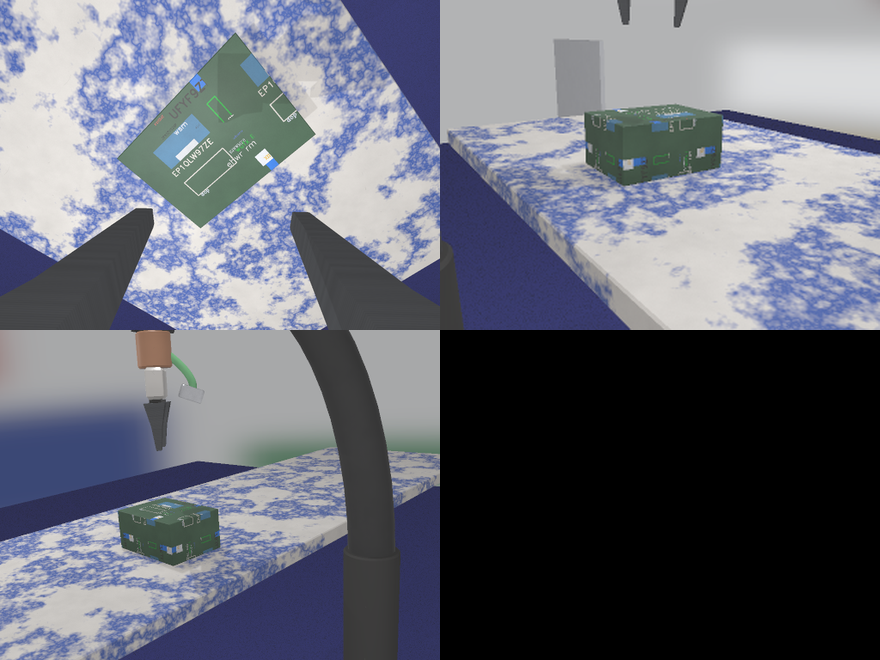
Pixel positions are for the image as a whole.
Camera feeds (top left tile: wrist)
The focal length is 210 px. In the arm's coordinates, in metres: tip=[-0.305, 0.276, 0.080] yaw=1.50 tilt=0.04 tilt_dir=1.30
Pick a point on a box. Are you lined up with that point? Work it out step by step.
Box: at (217, 136)
Spot straight below the gripper: (218, 146)
Error right in the image ≈ -0.002 m
Error up in the image ≈ 0.010 m
Image right, in the arm's axes = (cos(yaw), sin(yaw)) = (cos(1.50), sin(1.50)) = (0.071, 0.997)
Image up, in the arm's axes = (-sin(yaw), cos(yaw)) = (-0.997, 0.071)
Move = error right × image right + error up × image up = -0.002 × (0.071, 0.997) + 0.010 × (-0.997, 0.071) = (-0.010, -0.001) m
Target = tip + move = (-0.305, 0.276) + (-0.010, -0.001) = (-0.315, 0.275) m
Distance to move = √((-0.010)² + (-0.001)²) = 0.010 m
Lined up (within 0.02 m)? 0.010 < 0.02, so yes
